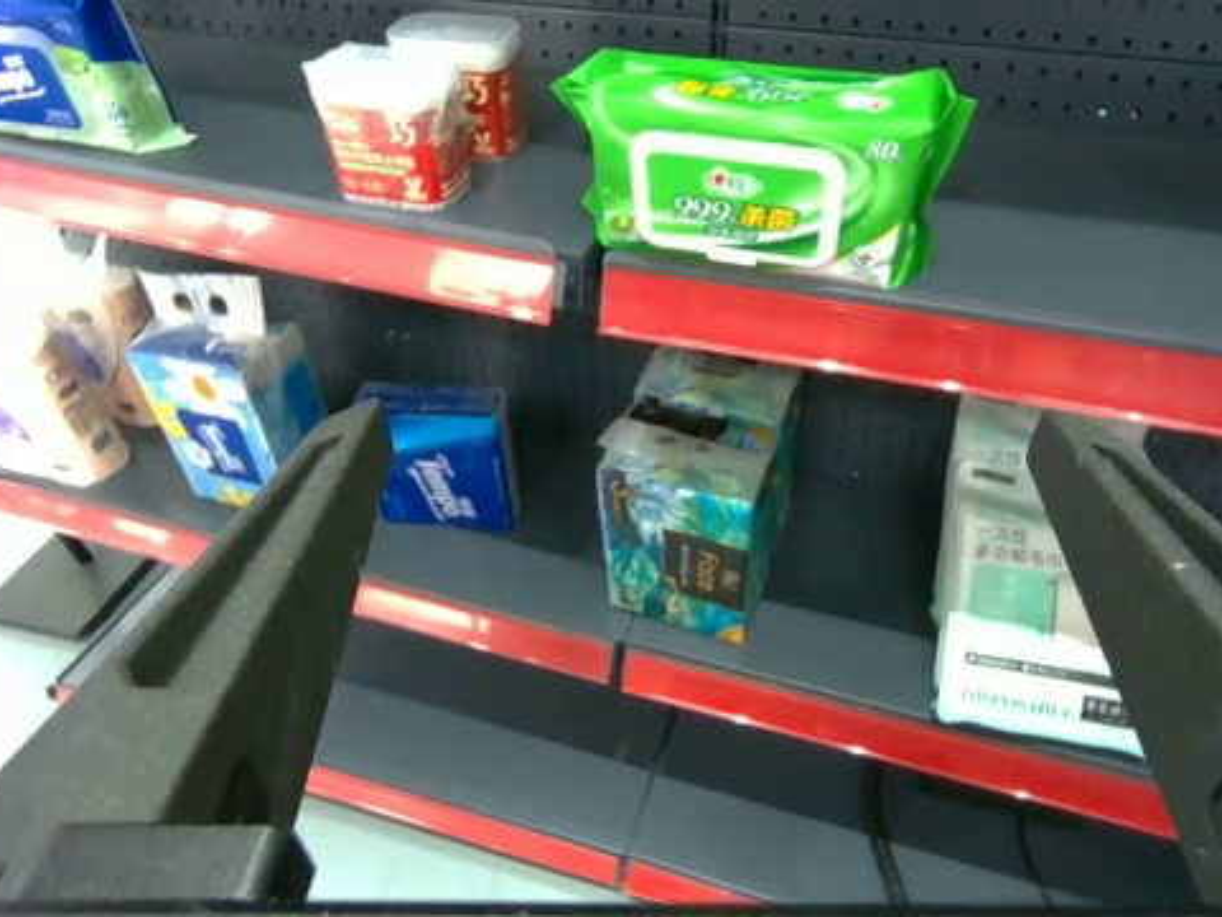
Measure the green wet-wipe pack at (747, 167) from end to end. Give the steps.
Physical size ≈ 18.1 cm
Opposite edges: (594, 157), (940, 181)
Apparent size = √((940 − 594)² + (181 − 157)²) = 347 px
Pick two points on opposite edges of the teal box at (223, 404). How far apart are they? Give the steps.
Physical size ≈ 14.6 cm
Opposite edges: (165, 431), (308, 365)
Apparent size = √((308 − 165)² + (431 − 365)²) = 157 px
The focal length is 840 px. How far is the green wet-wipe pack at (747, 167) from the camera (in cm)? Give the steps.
Distance = focal length × physical size ÷ apparent size = 840 × 18.1 ÷ 347 = 43.8 cm
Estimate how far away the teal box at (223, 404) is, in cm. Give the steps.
Distance = focal length × physical size ÷ apparent size = 840 × 14.6 ÷ 157 = 78.1 cm
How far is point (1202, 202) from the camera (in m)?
0.55
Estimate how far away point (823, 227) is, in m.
0.44
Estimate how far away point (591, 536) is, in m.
0.84
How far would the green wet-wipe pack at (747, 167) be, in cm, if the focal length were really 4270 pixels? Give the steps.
Distance = focal length × physical size ÷ apparent size = 4270 × 18.1 ÷ 347 = 222.7 cm
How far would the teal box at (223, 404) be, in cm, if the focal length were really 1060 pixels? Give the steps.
Distance = focal length × physical size ÷ apparent size = 1060 × 14.6 ÷ 157 = 98.6 cm
